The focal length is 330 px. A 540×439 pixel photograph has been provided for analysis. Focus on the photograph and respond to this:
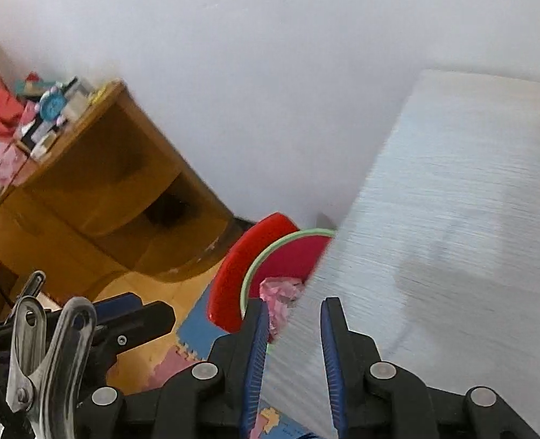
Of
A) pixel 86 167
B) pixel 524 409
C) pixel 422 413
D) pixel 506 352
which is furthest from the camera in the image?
pixel 86 167

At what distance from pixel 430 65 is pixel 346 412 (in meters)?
0.39

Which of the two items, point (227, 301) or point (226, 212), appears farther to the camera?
point (226, 212)

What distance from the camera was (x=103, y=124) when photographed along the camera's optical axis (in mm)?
1029

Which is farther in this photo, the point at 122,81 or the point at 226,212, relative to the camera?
the point at 226,212

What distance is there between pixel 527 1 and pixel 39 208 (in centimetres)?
145.9

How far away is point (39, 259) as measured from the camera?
128.9 centimetres

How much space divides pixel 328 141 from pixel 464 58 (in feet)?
1.01

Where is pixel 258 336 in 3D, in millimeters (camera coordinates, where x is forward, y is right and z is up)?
(98, -4, -36)

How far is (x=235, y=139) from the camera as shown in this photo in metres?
0.77

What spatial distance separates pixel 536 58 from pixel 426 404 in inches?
14.22

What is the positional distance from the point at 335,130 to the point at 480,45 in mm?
302

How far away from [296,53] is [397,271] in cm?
35.9

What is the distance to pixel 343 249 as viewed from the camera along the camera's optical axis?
253mm

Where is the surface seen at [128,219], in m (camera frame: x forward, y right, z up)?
(1.082, -0.491, 0.000)

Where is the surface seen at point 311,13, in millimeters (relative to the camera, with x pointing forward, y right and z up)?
(365, 48, 263)

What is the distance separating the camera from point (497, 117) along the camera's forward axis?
249mm

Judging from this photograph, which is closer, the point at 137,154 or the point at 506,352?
the point at 506,352

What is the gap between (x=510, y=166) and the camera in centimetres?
21.7

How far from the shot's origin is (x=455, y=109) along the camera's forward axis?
0.916ft

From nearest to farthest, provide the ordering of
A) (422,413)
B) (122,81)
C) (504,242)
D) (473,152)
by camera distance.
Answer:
(422,413) → (504,242) → (473,152) → (122,81)

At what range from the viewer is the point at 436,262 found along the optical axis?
0.689ft

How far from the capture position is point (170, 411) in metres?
0.06
